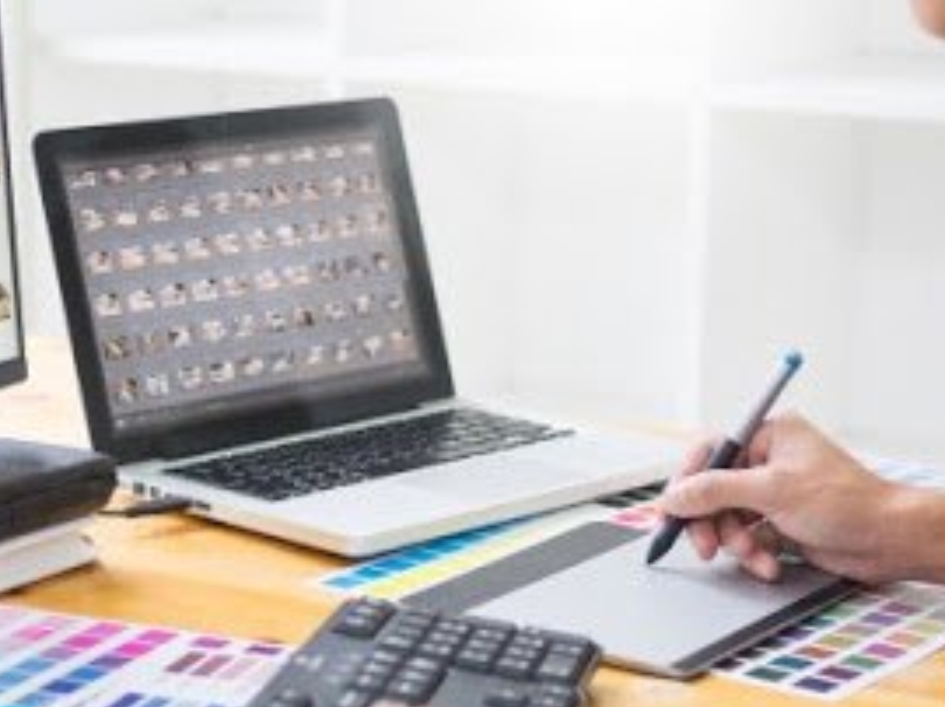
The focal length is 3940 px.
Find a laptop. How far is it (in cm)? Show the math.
Pixel: (288, 337)
Edge pixels: (36, 141), (533, 512)
Span in pixels = sqrt((533 - 36)^2 + (512 - 141)^2) = 620 px
True span: about 32.4 cm
Depth = focal length * true span / span in pixels = 3940 * 32.4 / 620 = 205.9 cm
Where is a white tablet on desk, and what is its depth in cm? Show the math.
Pixel: (638, 600)
Edge pixels: (407, 600), (852, 589)
Span in pixels = sqrt((852 - 407)^2 + (600 - 589)^2) = 445 px
True span: about 20.9 cm
Depth = focal length * true span / span in pixels = 3940 * 20.9 / 445 = 185.0 cm
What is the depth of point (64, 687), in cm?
172.6
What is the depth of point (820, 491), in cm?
188.8
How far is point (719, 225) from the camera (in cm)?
265.5
